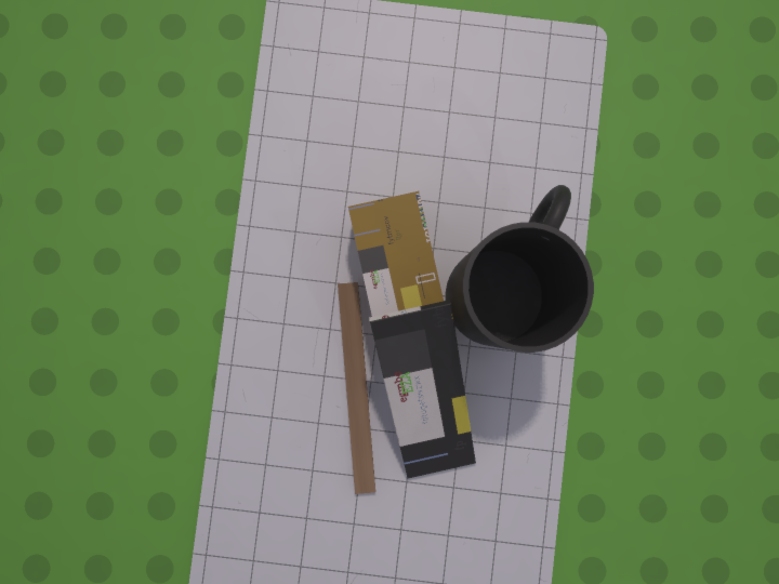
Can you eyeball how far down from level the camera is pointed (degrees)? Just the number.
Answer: 87
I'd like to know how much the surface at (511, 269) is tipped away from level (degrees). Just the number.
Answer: 0
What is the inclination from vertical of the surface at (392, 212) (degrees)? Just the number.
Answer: 90
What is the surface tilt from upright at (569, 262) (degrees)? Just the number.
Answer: 0
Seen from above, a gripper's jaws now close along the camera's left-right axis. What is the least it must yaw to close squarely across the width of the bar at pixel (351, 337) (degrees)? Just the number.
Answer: 6
